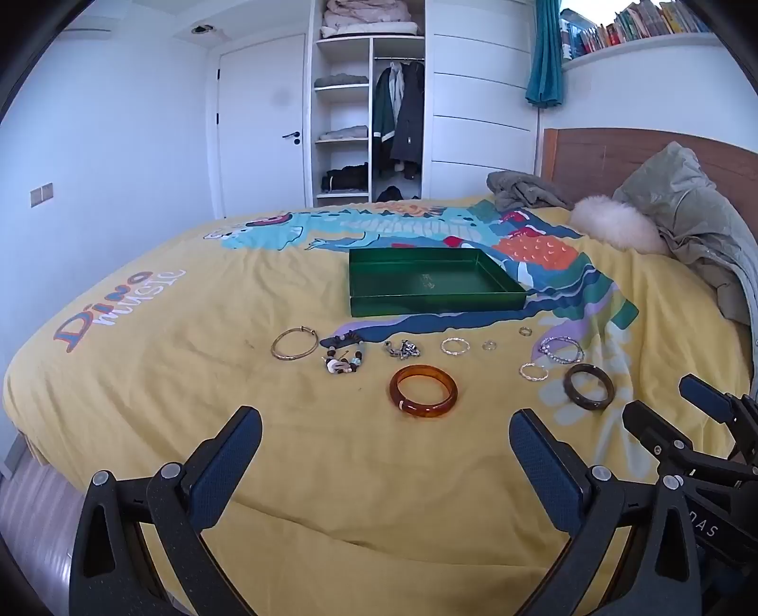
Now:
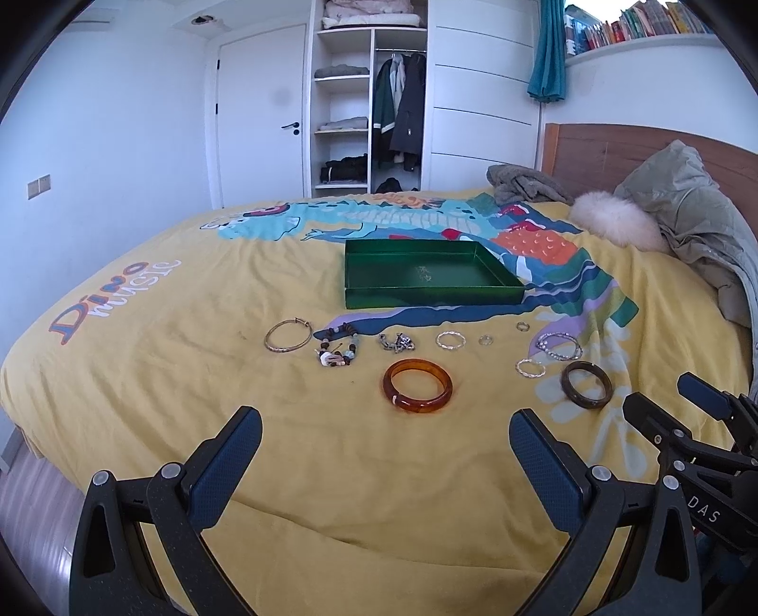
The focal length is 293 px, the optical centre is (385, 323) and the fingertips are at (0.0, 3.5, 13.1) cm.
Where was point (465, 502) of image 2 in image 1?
[471, 504]
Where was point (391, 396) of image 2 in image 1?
[398, 401]
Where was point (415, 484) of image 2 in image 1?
[422, 487]
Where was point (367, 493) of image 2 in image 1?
[375, 496]
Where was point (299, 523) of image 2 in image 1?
[309, 527]
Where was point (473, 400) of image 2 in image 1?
[478, 404]
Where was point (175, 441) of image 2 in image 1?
[183, 447]
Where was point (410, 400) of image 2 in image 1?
[417, 405]
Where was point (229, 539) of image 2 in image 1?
[236, 542]
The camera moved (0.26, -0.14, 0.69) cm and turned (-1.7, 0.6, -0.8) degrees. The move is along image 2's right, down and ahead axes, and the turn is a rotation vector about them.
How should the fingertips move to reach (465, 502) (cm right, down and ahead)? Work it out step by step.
Match in image 1: (471, 504)
Lens distortion: too large to triangulate
Depth ≈ 20.7 cm
Right of the camera ≈ 6.7 cm
Down from the camera ≈ 15.2 cm
Offset = (right, down, depth) − fingertips = (6.7, 15.2, 20.7) − (0.0, 3.5, 13.1) = (6.7, 11.7, 7.6) cm
If I closed now, would that point be between the fingertips? no
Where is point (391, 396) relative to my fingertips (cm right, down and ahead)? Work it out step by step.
Match in image 1: (398, 401)
Lens distortion: small
Corrected for the turn = (398, 401) rotated by (1.7, -0.6, 0.8) degrees = (394, 392)
Shift in y = 392 − 396 = -4 px, too small to triangulate
Depth ≈ 30.0 cm
Right of the camera ≈ 0.6 cm
Down from the camera ≈ 7.7 cm
Offset = (right, down, depth) − fingertips = (0.6, 7.7, 30.0) − (0.0, 3.5, 13.1) = (0.6, 4.2, 16.9) cm
If I closed now, would that point be between the fingertips? no
